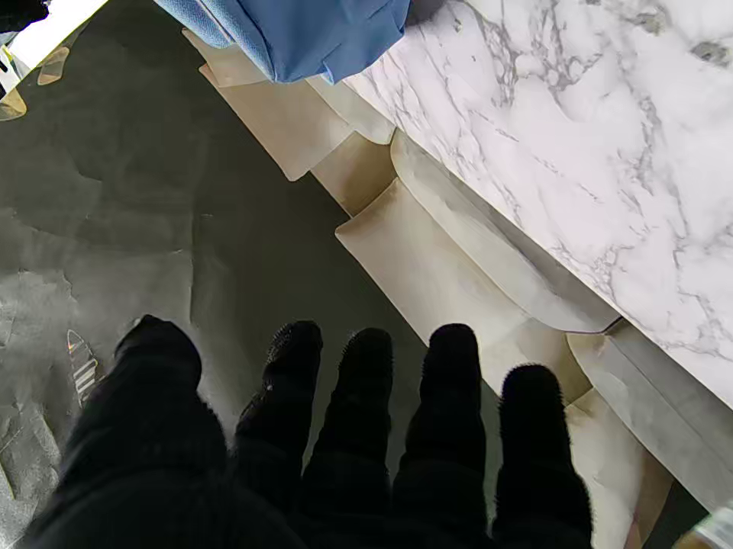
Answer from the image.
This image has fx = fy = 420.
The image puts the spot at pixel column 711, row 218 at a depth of 225 mm.
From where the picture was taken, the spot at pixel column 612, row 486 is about 558 mm away.
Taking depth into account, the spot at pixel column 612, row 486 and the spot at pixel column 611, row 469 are 21 mm apart.
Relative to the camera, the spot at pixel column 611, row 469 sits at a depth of 562 mm.
